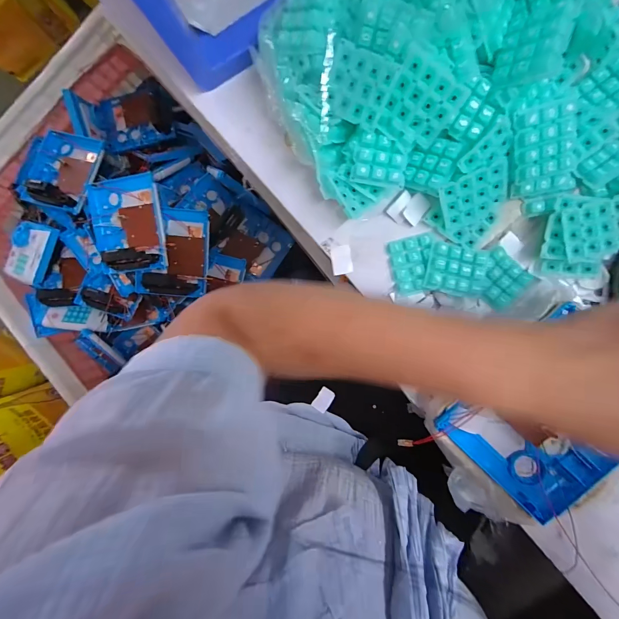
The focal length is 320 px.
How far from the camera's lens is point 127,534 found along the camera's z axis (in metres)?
0.121

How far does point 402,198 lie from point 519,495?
0.307 metres

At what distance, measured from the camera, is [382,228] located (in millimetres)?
331

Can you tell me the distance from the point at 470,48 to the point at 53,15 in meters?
1.387

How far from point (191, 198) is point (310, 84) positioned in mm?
449

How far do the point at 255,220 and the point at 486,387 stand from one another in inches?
24.08

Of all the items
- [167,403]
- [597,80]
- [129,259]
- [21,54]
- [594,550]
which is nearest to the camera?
[167,403]

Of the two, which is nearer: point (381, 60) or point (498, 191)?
point (381, 60)

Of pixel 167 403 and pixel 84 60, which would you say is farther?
pixel 84 60

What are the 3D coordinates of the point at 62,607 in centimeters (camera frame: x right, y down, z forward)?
(-7.8, 9.4, 10.1)

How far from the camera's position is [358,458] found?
1.208 ft

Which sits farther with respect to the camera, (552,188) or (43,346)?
(43,346)

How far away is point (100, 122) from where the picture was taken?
0.755m

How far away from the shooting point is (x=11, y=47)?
1.021 m

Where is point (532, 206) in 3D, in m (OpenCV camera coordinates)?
(0.214, -0.098, 0.306)

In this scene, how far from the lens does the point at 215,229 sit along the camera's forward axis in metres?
0.698

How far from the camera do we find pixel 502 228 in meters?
0.315

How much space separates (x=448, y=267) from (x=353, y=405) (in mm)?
204

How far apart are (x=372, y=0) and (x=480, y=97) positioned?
0.117 metres

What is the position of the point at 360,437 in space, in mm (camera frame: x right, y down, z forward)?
(63, 157, 392)

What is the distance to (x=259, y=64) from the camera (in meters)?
0.307

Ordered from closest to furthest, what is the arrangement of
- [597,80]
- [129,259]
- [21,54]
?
1. [597,80]
2. [129,259]
3. [21,54]

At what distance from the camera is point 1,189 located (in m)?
0.813
